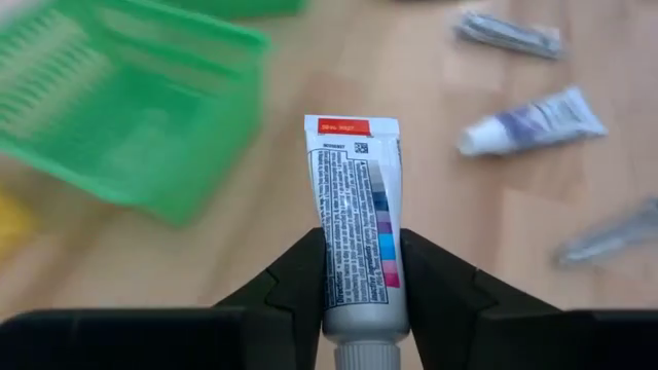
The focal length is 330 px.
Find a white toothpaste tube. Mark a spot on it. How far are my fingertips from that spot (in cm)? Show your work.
Where the fingertips would meet: at (362, 246), depth ≈ 11.0 cm
White toothpaste tube: at (556, 119), depth ≈ 20.5 cm
Forward = object depth - fingertip depth = 20.5 - 11.0 = 9.5 cm
Right of the fingertips ≈ 13.0 cm
Down from the fingertips ≈ -6.2 cm
Total distance = √(forward² + right² + down²) = √(9.5² + 13.0² + (-6.2)²) = 17.3 cm
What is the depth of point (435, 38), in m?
0.264
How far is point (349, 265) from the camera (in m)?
0.092
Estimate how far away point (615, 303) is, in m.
0.162
